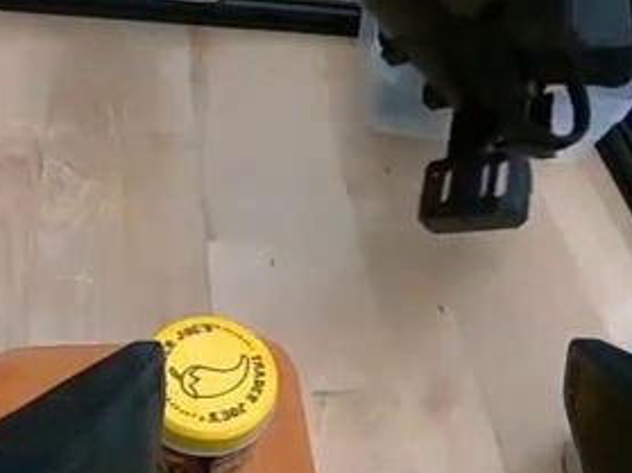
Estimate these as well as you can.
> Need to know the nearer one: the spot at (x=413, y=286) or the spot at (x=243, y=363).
The spot at (x=243, y=363)
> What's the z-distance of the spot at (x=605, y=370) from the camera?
9.4 cm
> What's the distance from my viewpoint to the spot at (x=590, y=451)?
9.8 cm
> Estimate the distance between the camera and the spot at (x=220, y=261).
41.7 cm
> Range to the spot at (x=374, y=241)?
45.2 cm
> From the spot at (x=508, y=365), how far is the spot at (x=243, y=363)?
21.0 cm
